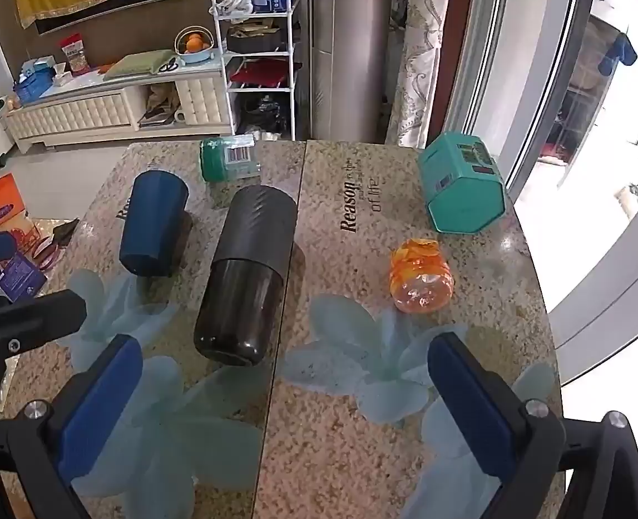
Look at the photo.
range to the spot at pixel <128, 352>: 10 cm.
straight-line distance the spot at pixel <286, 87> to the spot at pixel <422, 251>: 132 cm.
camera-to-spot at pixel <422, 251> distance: 34 cm.
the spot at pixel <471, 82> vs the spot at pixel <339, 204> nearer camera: The spot at pixel <339, 204>.
